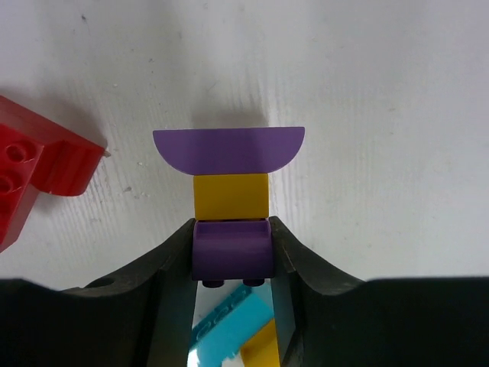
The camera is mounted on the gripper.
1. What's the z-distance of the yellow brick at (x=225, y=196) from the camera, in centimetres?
13.1 centimetres
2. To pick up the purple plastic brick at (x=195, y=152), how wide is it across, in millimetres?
19 millimetres
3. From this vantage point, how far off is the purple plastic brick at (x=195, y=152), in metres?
0.127 metres
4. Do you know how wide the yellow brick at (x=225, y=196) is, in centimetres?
1.9 centimetres
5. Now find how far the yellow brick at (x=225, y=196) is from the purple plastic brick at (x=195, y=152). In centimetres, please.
2.2 centimetres
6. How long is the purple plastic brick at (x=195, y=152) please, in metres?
0.059 metres
